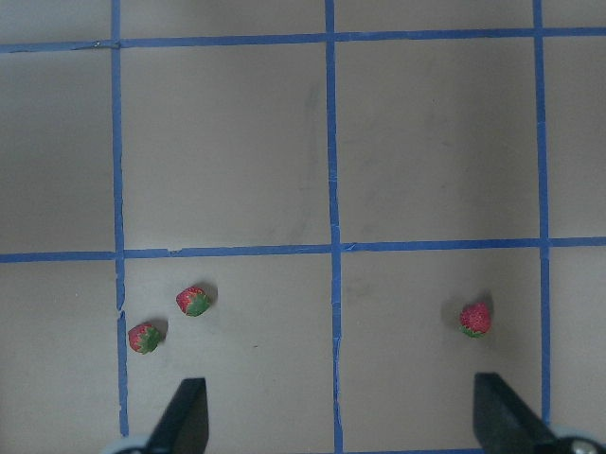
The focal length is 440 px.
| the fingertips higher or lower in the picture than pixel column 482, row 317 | lower |
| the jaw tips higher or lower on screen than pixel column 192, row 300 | lower |
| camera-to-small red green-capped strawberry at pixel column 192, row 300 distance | 46.8 centimeters |
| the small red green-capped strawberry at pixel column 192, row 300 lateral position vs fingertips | 13.4 centimeters to the left |
